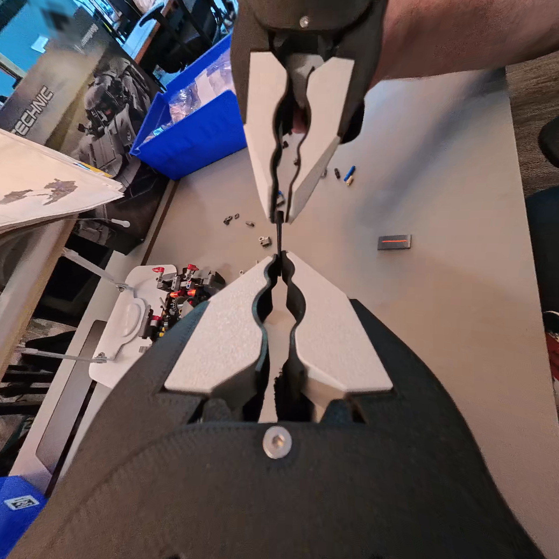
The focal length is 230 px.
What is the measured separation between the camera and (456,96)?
0.28 m

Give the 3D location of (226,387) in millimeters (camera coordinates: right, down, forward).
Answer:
(-15, 30, 65)

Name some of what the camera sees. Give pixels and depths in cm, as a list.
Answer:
- Lego box [75, 100]: 44.4 cm
- grey table [423, 302]: 21.9 cm
- thin black Lego rod [279, 239]: 16.9 cm

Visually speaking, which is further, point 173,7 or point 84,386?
point 173,7

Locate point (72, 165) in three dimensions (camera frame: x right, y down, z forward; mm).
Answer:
(-332, -182, 376)

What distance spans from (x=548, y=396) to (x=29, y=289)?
0.51 m

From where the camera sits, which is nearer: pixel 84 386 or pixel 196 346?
pixel 196 346

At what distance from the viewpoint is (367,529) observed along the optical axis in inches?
1.52

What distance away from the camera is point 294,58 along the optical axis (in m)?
0.16

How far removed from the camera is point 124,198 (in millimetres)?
507

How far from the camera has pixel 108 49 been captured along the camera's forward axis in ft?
1.62

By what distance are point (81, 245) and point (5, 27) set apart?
23.248ft

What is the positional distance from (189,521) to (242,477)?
0.033 feet

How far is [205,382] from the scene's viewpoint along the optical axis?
65 millimetres

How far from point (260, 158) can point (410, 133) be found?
0.805 feet

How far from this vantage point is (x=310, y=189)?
16.5 centimetres

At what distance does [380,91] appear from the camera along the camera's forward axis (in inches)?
13.67

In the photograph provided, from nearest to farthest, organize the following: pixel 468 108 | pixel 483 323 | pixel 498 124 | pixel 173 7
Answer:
pixel 483 323, pixel 498 124, pixel 468 108, pixel 173 7
